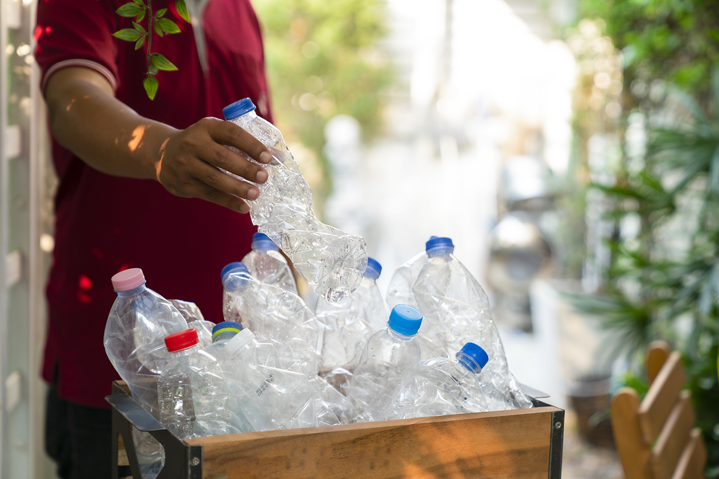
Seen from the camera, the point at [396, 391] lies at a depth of 37.4 inches.
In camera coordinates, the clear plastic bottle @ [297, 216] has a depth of 39.2 inches.
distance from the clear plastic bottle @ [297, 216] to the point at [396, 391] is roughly 8.2 inches
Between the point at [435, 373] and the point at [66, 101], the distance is 19.4 inches.
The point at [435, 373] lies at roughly 37.7 inches from the camera.
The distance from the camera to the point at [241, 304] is 41.8 inches.
